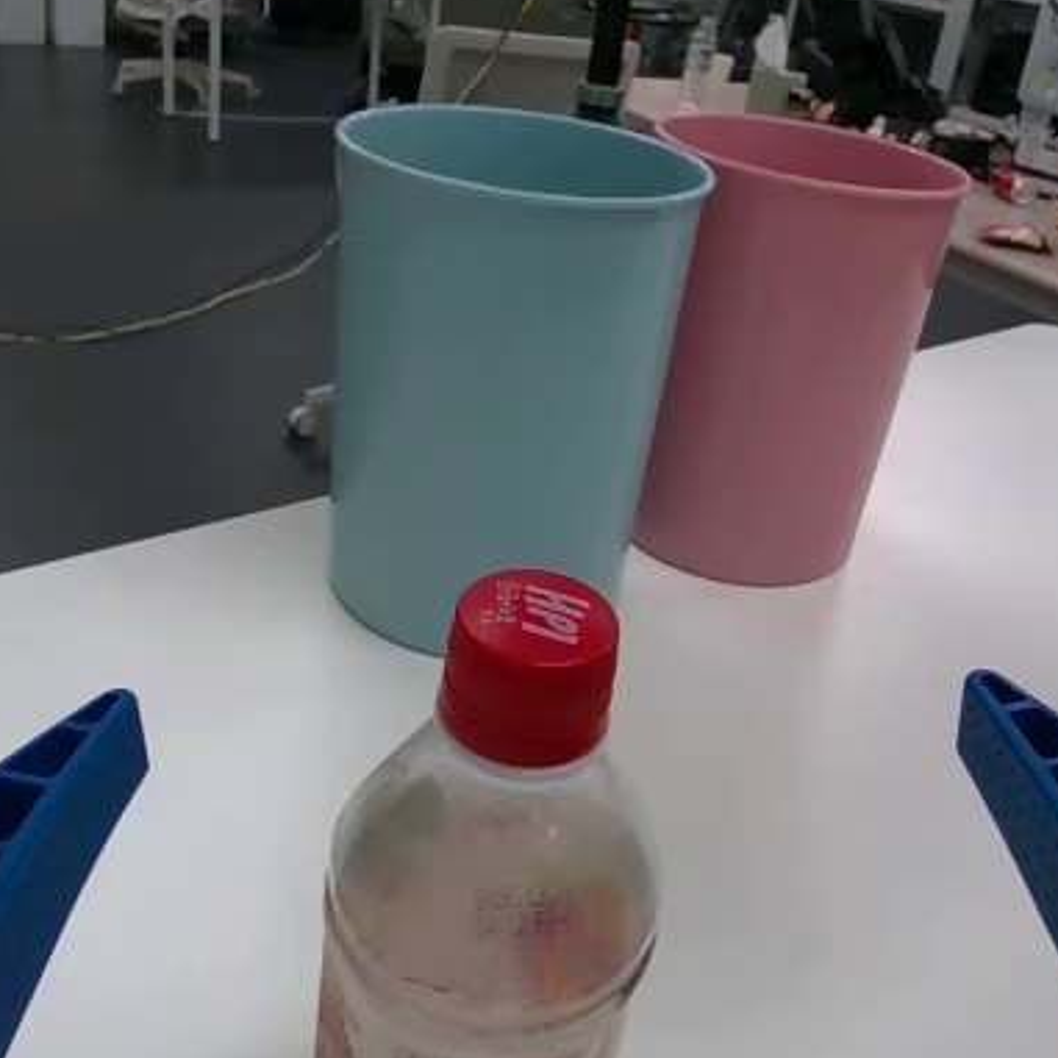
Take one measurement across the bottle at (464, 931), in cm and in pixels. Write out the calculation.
Real size ≈ 6.2 cm
Opposite edges: (325, 922), (652, 945)
Size in pixels = sqrt((652 - 325)^2 + (945 - 922)^2) = 328 px
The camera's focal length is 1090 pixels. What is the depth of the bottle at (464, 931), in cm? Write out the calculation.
Depth = focal length * real size / size in pixels = 1090 * 6.2 / 328 = 20.6 cm
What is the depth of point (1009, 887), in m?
0.414
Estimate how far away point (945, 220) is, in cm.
52.3
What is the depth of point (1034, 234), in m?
1.773
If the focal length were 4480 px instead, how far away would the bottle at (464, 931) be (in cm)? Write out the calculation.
Depth = focal length * real size / size in pixels = 4480 * 6.2 / 328 = 84.7 cm
